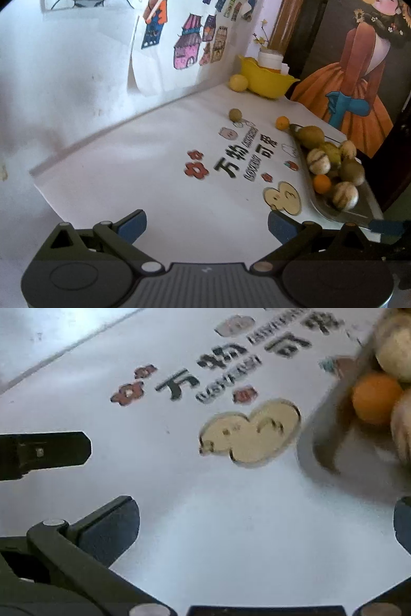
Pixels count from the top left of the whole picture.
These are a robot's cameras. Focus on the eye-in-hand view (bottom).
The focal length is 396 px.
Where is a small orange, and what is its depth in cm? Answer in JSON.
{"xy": [377, 398], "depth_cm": 24.2}
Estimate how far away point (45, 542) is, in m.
0.074
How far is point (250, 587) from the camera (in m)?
0.187
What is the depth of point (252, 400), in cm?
29.9
